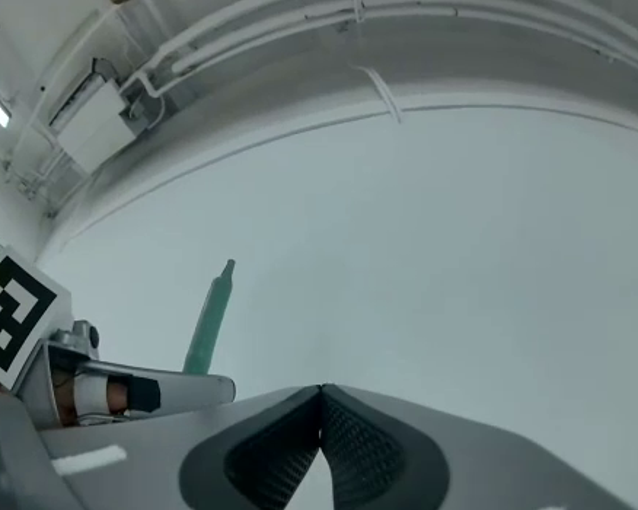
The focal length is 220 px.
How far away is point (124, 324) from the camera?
0.566m

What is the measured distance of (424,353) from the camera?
327 mm

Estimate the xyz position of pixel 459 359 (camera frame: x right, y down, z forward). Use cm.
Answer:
(23.6, 17.0, 30.4)

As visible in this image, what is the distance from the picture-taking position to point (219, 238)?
62.8 centimetres

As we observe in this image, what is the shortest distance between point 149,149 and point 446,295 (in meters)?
2.464

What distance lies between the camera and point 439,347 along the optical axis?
0.325m

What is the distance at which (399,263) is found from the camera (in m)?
0.431

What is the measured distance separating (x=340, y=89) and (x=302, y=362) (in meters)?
1.314

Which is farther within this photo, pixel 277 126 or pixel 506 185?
pixel 277 126

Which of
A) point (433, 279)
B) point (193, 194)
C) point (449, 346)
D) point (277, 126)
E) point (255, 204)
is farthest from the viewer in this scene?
point (277, 126)

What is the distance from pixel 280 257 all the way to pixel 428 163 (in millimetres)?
480

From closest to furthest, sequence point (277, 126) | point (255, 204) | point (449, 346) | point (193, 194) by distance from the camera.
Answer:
point (449, 346) < point (255, 204) < point (193, 194) < point (277, 126)

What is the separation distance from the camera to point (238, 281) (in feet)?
1.698

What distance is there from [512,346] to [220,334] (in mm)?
582

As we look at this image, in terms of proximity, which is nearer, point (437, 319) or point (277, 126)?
point (437, 319)

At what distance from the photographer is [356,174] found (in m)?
0.615

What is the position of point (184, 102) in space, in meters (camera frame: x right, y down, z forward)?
(-1.203, -1.397, 1.648)

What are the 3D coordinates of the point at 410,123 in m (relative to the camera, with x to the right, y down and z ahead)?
(0.318, -0.478, 0.707)

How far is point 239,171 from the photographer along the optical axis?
813 millimetres

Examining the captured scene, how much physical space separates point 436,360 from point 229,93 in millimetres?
2307

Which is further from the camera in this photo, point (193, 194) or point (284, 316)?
point (193, 194)

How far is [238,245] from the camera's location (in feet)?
1.924

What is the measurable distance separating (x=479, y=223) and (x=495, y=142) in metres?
0.388
